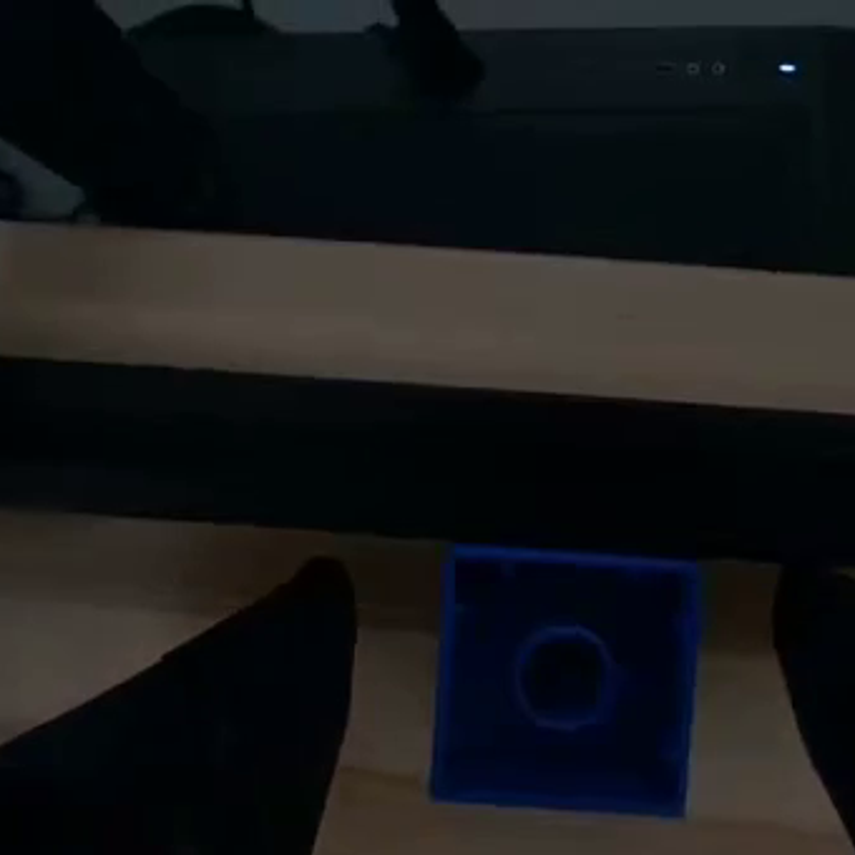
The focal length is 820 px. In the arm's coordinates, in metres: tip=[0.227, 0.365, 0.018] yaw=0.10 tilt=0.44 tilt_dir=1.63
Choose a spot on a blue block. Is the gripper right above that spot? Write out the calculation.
Blue block: at (572, 627)
Going straight down, the gripper lands at: (576, 602)
Offset right in the picture ≈ -0.001 m
Offset up in the picture ≈ -0.002 m
Picture right, in the arm's axes = (cos(yaw), sin(yaw)) = (cos(0.10), sin(0.10)) = (0.995, 0.100)
Picture up, in the arm's axes = (-sin(yaw), cos(yaw)) = (-0.100, 0.995)
Move = offset right × picture right + offset up × picture up = -0.001 × (0.995, 0.100) + (-0.002) × (-0.100, 0.995) = (-0.001, -0.002) m
Target = tip + move = (0.227, 0.365) + (-0.001, -0.002) = (0.226, 0.363) m
Distance to move = √((-0.001)² + (-0.002)²) = 0.002 m
Lined up (within 0.02 m)? 0.002 < 0.02, so yes
